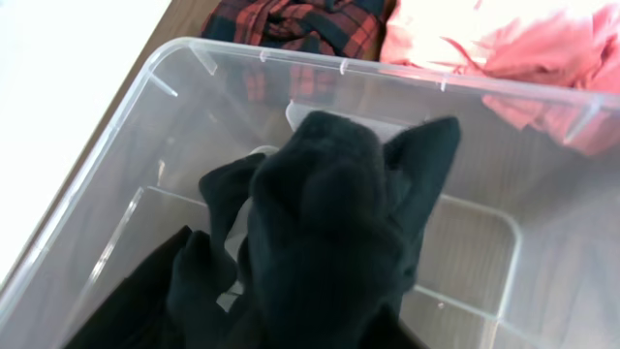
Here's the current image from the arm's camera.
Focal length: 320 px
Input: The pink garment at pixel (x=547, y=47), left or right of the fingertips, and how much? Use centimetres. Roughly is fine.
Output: 17 centimetres right.
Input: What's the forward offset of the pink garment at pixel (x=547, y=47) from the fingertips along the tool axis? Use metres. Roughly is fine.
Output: 0.17 metres.
